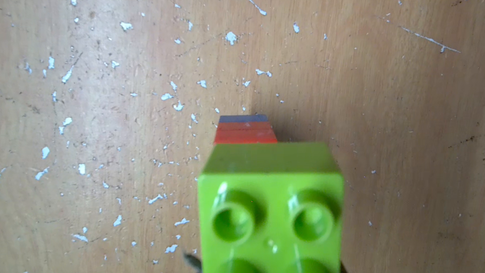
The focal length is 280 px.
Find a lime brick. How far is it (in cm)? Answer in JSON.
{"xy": [269, 188], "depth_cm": 6.0}
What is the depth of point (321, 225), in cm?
6.1
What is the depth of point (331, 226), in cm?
5.9
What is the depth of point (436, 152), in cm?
25.2
